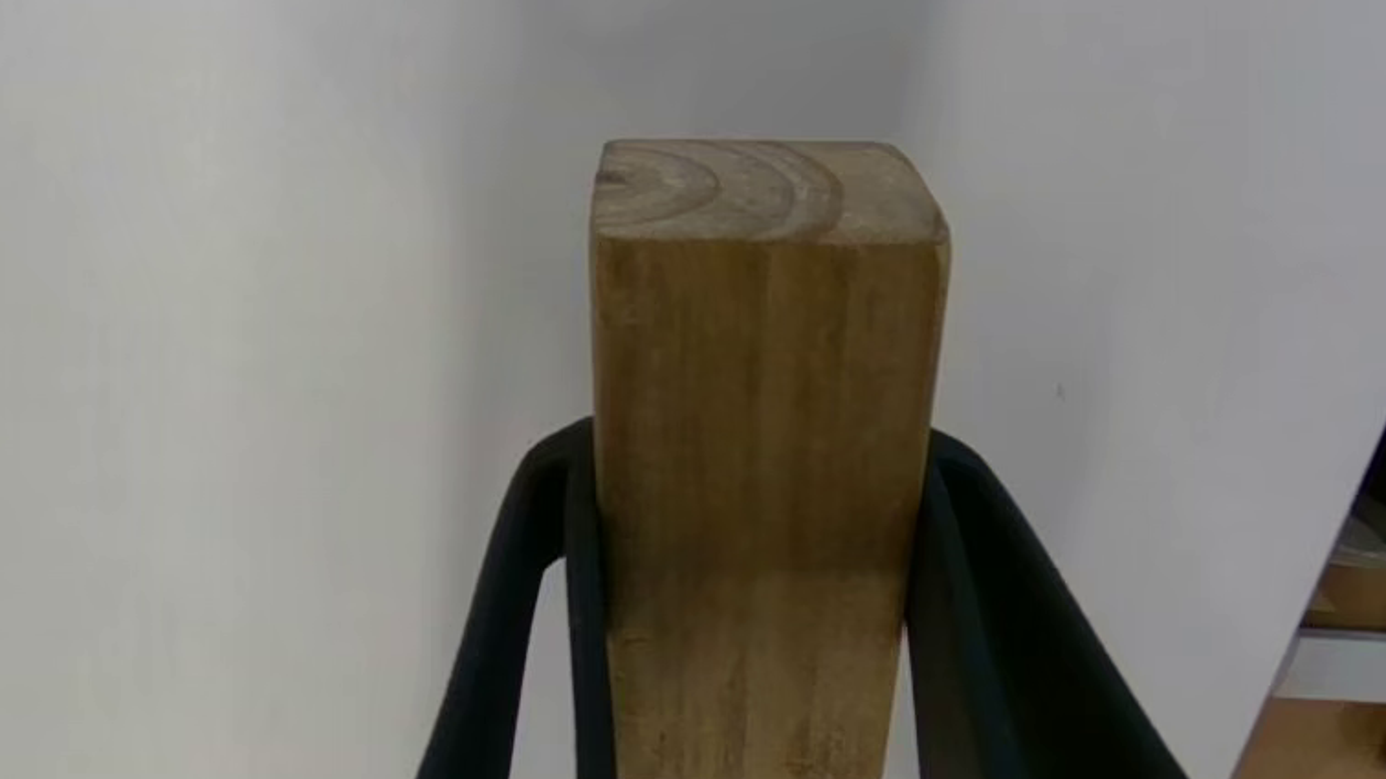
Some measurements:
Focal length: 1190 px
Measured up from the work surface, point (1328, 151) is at 0 millimetres.
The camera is 180 millimetres above the work surface.
